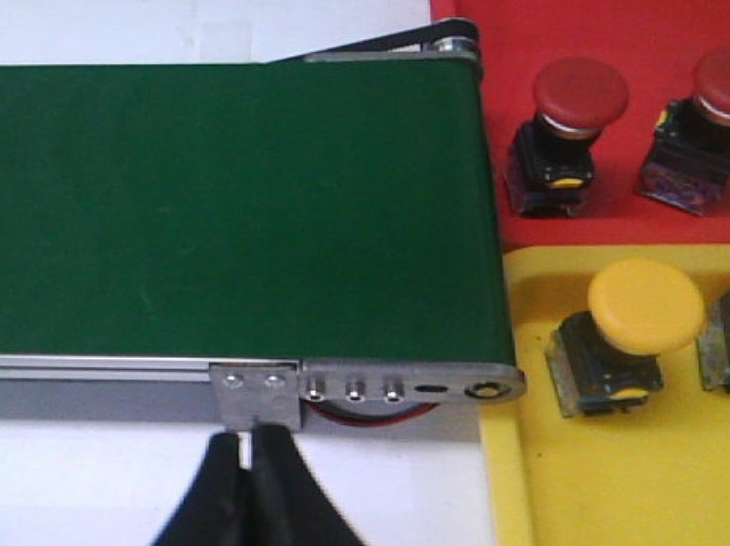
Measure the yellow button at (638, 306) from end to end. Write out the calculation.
Physical span ≈ 3.6 cm
Endpoints: (594, 318), (699, 292)
Apparent span = √((699 − 594)² + (318 − 292)²) = 108 px
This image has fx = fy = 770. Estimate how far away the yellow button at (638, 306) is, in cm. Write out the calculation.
Depth = focal length × physical span ÷ apparent span = 770 × 3.6 ÷ 108 = 25.7 cm
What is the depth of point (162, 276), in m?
0.295
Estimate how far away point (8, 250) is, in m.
0.306
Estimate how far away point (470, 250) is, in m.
0.289
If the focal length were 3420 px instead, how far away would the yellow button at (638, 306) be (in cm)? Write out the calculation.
Depth = focal length × physical span ÷ apparent span = 3420 × 3.6 ÷ 108 = 114.0 cm
